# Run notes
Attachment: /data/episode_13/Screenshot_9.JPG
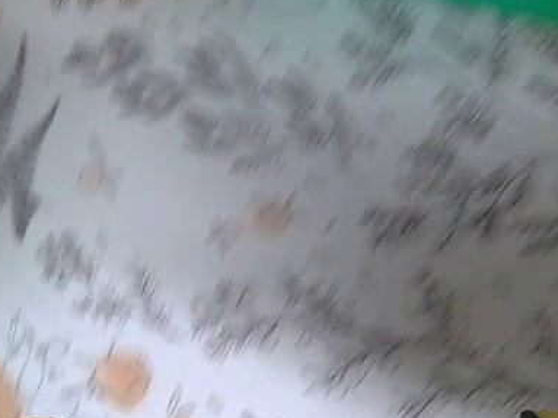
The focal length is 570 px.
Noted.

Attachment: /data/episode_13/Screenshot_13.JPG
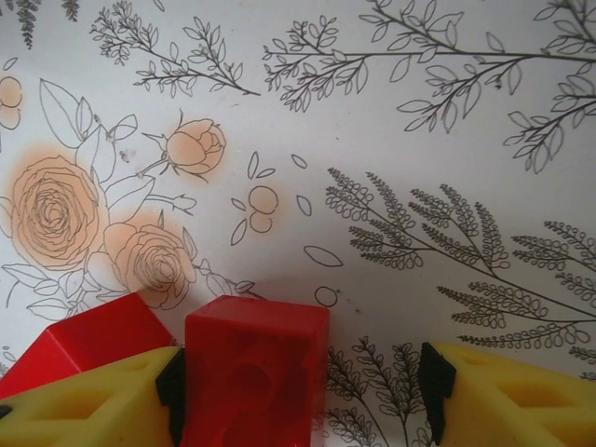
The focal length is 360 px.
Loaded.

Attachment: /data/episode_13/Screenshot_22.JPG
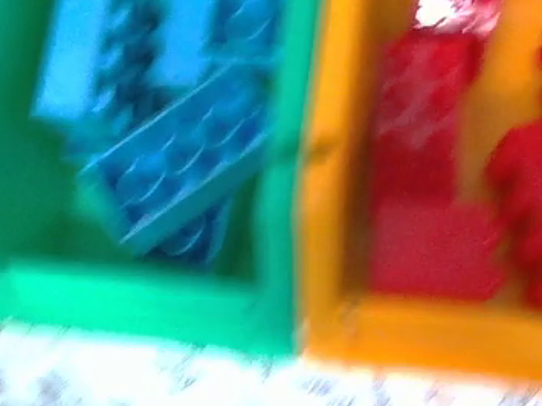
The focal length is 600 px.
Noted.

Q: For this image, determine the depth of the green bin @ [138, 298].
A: 20.1 cm.
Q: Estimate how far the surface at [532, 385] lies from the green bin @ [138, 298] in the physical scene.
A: 13.0 cm.
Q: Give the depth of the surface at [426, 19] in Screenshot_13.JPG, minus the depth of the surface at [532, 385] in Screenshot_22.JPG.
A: -8.9 cm.
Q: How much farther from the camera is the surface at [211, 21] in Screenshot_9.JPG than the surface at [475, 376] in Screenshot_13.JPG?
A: 11.7 cm.
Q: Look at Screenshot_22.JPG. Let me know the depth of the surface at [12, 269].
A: 20.7 cm.
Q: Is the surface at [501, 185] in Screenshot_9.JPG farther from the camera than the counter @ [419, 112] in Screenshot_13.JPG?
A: Yes.
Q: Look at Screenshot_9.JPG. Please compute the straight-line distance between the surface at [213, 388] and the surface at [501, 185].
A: 10.4 cm.
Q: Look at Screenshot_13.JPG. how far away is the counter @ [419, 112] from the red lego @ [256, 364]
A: 7.4 cm.
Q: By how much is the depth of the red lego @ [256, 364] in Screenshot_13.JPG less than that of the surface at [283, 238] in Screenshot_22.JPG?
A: 8.2 cm.
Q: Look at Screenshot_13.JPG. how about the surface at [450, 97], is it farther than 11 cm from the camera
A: No.
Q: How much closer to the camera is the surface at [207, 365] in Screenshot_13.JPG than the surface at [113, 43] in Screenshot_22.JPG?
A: 13.3 cm.
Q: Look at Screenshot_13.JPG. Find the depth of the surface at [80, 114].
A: 11.6 cm.
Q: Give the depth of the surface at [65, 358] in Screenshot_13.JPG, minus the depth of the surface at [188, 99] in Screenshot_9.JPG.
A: -10.1 cm.
